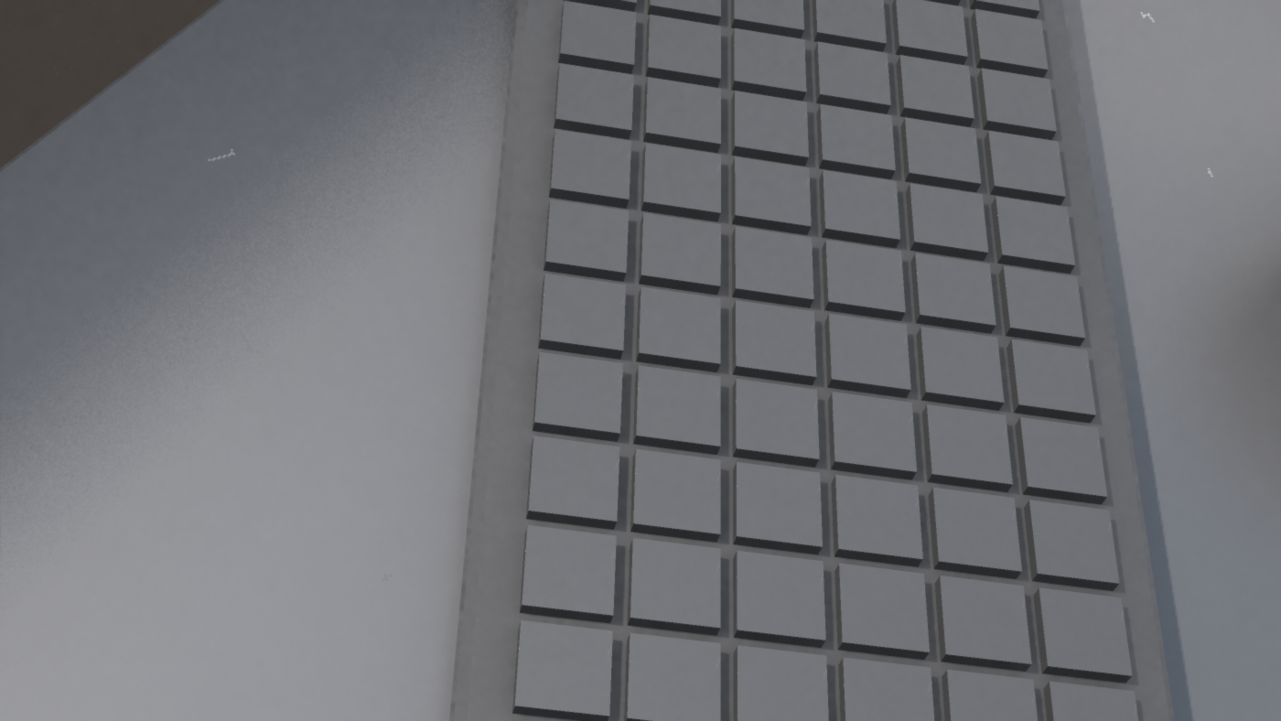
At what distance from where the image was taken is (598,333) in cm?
36.8

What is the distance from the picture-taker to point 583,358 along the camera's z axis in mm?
364

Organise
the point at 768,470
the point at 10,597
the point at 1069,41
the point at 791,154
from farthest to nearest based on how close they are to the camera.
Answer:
the point at 1069,41, the point at 791,154, the point at 768,470, the point at 10,597

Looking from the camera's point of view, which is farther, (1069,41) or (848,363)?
(1069,41)

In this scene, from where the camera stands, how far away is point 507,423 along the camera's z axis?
35.6cm

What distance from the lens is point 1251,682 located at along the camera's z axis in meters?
0.371

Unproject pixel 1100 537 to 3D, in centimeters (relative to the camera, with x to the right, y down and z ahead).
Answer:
(8.7, 3.3, 36.3)

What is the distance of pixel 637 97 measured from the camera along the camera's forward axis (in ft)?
1.346

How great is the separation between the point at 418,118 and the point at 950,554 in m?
0.149

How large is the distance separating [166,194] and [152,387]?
0.155 feet

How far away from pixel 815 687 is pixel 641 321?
0.081 metres

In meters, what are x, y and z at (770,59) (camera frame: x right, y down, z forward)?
(0.028, -0.066, 0.421)

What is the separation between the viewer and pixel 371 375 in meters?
0.373

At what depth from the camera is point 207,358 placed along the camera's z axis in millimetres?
368

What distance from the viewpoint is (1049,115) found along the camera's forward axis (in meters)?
0.427

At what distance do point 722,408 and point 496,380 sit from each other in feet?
0.142

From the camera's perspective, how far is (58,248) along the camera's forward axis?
376 millimetres

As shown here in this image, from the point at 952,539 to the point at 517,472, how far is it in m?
0.081

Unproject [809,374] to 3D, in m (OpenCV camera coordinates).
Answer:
(0.033, 0.003, 0.372)

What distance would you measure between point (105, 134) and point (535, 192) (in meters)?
0.089

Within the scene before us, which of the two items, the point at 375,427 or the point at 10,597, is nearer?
the point at 10,597

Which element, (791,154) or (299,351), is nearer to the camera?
(299,351)

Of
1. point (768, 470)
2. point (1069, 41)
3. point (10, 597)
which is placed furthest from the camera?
point (1069, 41)
